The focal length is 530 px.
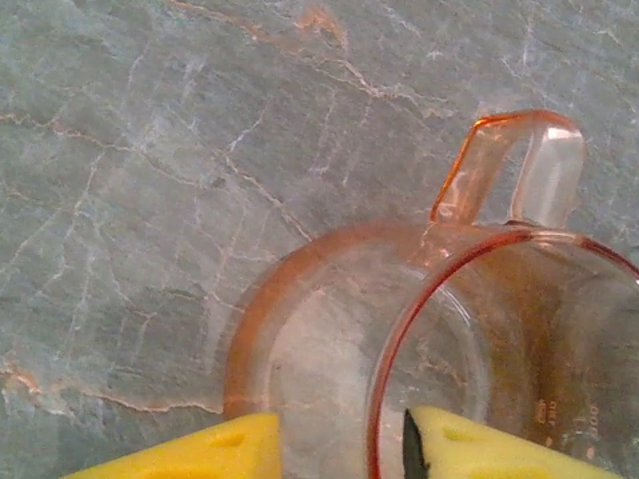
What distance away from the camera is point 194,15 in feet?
0.578

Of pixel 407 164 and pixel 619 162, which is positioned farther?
pixel 619 162

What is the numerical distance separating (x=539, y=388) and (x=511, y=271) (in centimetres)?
4.5

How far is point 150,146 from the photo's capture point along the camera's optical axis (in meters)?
0.166

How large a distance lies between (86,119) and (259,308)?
79 millimetres

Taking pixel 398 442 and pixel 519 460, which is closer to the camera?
pixel 519 460

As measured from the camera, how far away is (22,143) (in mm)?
155

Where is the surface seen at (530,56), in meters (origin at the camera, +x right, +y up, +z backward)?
(0.088, 0.076, -0.215)

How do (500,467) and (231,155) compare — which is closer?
(500,467)

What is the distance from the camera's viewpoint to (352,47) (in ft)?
0.629

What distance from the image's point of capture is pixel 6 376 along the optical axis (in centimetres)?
14.5

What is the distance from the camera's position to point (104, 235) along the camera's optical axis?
15.8cm

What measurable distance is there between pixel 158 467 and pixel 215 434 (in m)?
0.011

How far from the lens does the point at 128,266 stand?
0.520 ft

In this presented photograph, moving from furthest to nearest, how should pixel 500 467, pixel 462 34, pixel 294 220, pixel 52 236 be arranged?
pixel 462 34 > pixel 294 220 > pixel 52 236 > pixel 500 467

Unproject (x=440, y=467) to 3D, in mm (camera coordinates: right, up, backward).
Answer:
(16, -30, -69)

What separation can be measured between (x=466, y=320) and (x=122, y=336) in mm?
116

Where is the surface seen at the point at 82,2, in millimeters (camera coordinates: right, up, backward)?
(-75, 75, -166)

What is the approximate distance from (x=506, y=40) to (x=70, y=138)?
16.9 cm

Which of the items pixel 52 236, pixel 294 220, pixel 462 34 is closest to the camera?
pixel 52 236

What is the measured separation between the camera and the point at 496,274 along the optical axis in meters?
0.192

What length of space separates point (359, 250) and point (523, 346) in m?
0.073

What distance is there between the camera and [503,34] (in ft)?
0.698
